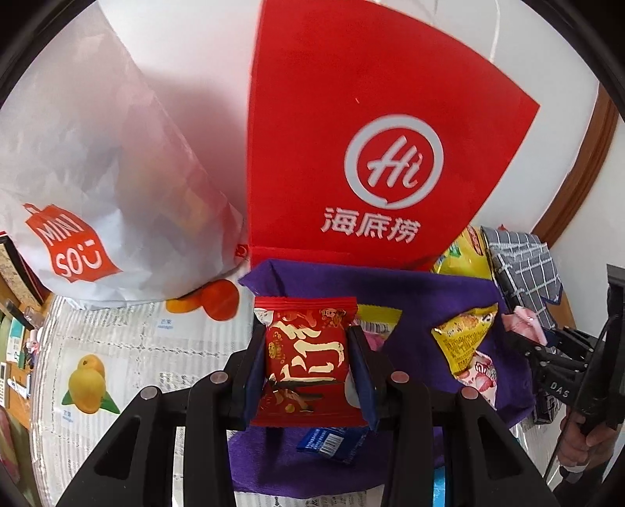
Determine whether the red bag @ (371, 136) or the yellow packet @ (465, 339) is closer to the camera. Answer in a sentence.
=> Comparing the red bag @ (371, 136) with the yellow packet @ (465, 339), the nearer to the camera is the red bag.
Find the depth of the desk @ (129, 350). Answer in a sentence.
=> In camera coordinates, the desk @ (129, 350) has a depth of 177 mm.
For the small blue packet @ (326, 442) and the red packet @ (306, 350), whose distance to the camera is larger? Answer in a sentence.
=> Of the small blue packet @ (326, 442) and the red packet @ (306, 350), the more distant from the viewpoint is the small blue packet.
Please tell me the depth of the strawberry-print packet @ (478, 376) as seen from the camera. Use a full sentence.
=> The camera's distance to the strawberry-print packet @ (478, 376) comes out to 191 mm.
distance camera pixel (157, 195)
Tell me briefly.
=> Pixel (157, 195) sits 136 mm from the camera.
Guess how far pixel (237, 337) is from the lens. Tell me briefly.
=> In camera coordinates, pixel (237, 337) has a depth of 215 mm.
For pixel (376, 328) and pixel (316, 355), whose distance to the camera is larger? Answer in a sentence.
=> Depth comparison of pixel (376, 328) and pixel (316, 355): the farther is pixel (376, 328).
